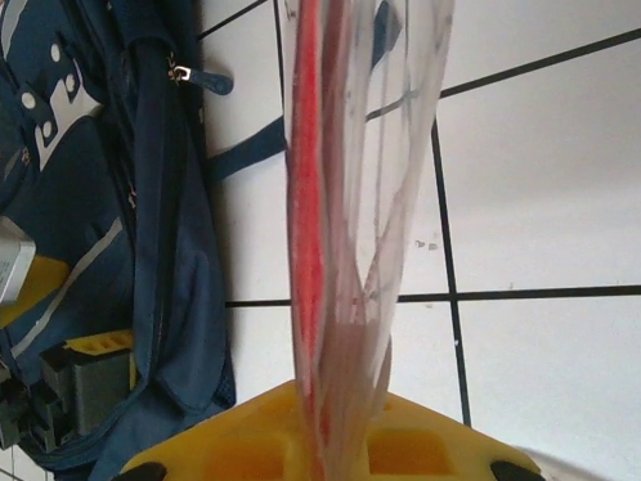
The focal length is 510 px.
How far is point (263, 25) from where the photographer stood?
332 millimetres

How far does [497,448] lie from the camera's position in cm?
6.7

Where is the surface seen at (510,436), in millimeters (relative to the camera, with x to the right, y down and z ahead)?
(86, 89, 234)

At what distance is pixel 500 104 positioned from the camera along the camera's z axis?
0.233 m

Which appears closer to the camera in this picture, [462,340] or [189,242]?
[462,340]

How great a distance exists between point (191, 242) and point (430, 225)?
0.527 feet

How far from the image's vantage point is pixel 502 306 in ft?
0.770

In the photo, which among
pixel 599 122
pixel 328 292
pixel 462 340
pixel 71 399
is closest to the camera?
pixel 328 292

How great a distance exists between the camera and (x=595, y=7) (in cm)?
20.7

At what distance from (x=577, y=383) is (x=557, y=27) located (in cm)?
15.2

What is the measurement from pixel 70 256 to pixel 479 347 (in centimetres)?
33.0

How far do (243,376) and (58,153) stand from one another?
250 mm

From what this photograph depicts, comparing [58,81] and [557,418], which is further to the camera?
[58,81]

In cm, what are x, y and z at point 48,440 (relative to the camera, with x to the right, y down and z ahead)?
(-16.3, 12.0, 30.4)

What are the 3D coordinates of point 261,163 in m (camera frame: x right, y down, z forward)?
(-0.039, -0.051, 0.334)

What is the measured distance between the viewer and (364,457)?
66 mm

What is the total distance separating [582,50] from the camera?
0.690ft

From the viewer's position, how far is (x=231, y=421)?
7.5 cm

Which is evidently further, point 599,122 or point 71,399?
point 71,399

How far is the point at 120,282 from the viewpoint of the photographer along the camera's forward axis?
380mm

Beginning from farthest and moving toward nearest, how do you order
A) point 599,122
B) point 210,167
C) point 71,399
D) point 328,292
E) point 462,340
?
point 210,167, point 71,399, point 462,340, point 599,122, point 328,292

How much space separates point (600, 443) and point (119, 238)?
32.5 cm

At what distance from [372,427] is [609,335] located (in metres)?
0.174
